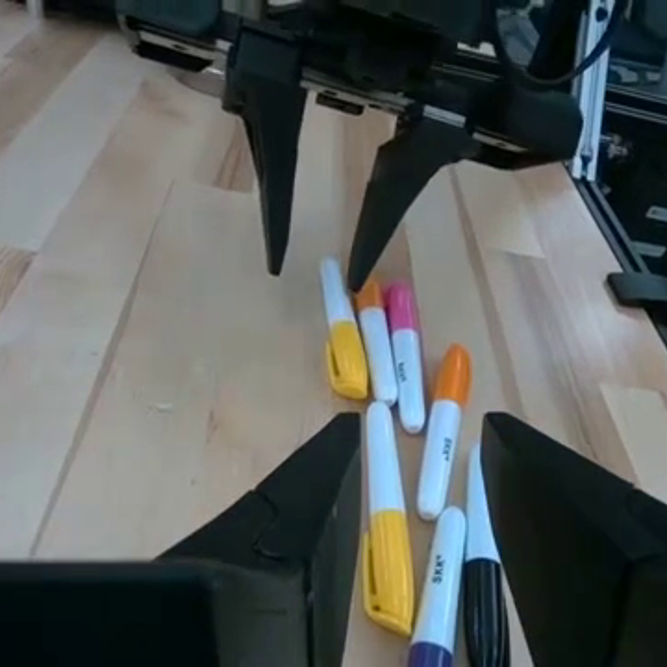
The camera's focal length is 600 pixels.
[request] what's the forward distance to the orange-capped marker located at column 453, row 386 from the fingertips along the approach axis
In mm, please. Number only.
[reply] 134
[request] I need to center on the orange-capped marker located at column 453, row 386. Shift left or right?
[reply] right
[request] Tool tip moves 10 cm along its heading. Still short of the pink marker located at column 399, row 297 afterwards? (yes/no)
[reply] Yes
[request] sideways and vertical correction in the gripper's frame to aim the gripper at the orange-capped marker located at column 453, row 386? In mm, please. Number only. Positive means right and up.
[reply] [23, -49]
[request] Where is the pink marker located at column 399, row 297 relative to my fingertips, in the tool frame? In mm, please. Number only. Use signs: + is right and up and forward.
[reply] [2, -23, 178]
